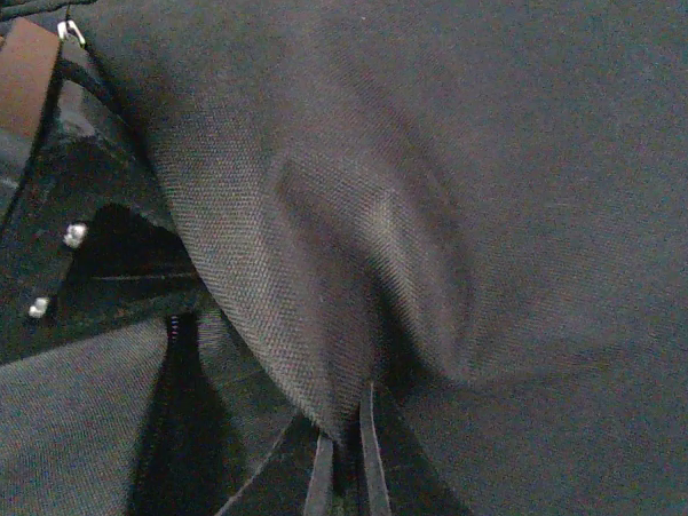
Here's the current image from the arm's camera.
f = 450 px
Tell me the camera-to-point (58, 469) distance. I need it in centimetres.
It's roughly 12.4 centimeters from the lens.
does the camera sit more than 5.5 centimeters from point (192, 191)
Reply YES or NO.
YES
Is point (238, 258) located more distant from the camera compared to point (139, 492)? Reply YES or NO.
NO
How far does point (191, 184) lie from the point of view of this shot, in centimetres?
It's roughly 9.2 centimeters from the lens.
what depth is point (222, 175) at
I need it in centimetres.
9.1 centimeters from the camera.
